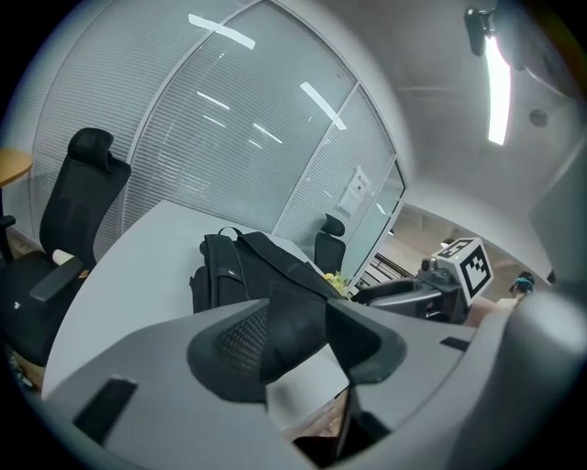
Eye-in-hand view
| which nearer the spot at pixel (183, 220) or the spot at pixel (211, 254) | The spot at pixel (211, 254). |
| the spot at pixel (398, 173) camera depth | 175.5 cm. |
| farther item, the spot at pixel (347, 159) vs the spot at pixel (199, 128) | The spot at pixel (347, 159). |
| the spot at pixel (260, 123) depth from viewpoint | 72.3 cm. |
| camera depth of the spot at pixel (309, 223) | 128.1 cm. |
